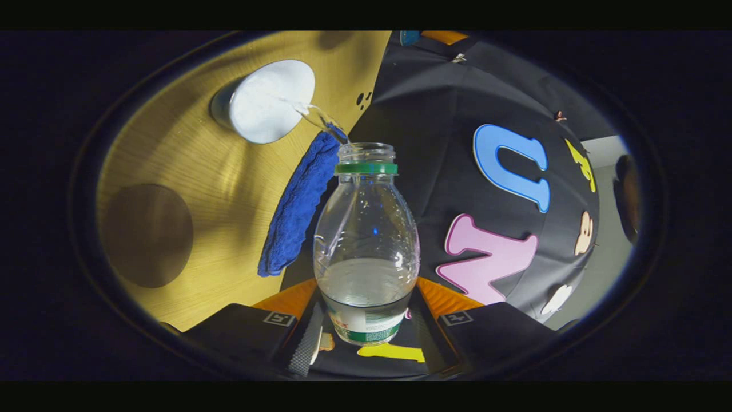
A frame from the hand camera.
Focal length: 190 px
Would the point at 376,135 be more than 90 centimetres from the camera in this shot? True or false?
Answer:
False
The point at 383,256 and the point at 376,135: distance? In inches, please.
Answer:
Around 18.0 inches
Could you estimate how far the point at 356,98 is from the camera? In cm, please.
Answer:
Around 35.1 centimetres
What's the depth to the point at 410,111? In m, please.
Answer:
Around 0.403 metres
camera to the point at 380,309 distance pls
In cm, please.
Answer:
Around 9.7 centimetres
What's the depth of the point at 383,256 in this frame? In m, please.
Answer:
Around 0.092 metres
